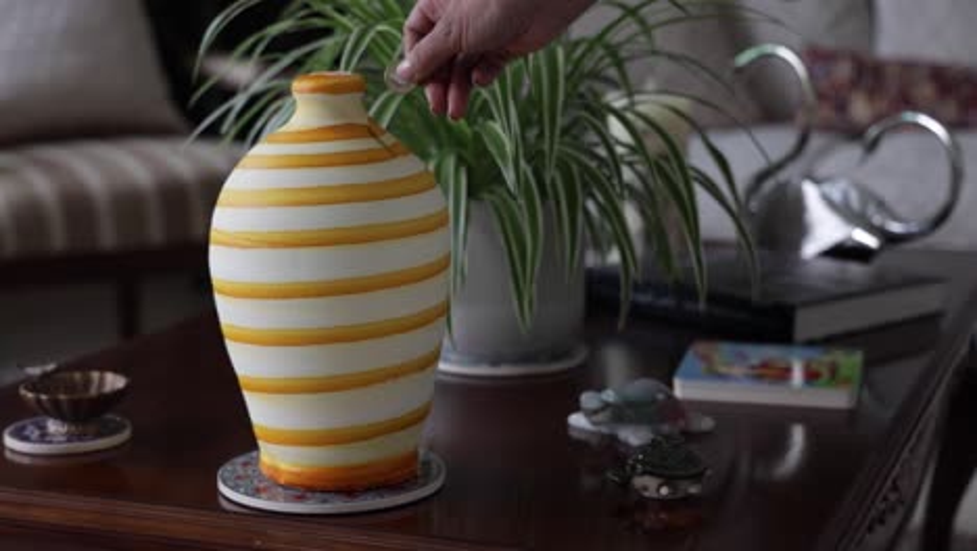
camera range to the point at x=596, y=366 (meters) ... 1.59
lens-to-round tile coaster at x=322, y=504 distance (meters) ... 1.25
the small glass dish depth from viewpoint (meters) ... 1.36
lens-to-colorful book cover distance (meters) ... 1.52
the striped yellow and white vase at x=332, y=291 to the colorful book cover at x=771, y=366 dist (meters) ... 0.38
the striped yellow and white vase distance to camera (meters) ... 1.23
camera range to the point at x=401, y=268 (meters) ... 1.25
